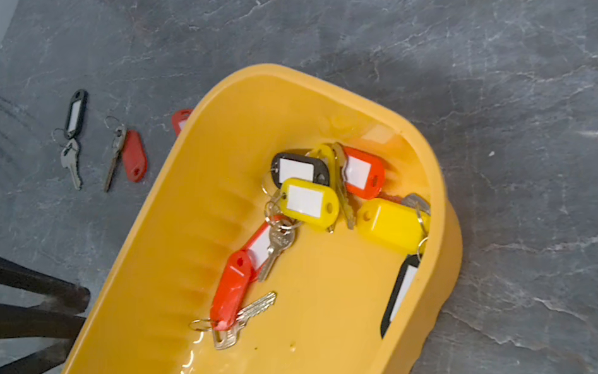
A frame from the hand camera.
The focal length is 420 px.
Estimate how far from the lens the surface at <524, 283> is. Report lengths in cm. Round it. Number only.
18
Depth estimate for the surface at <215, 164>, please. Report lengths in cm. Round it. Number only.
26
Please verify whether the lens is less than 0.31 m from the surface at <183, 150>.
yes
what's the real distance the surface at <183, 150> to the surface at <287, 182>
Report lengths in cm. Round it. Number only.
6
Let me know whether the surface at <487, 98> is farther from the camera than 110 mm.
yes
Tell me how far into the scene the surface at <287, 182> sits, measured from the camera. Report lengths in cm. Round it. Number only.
27
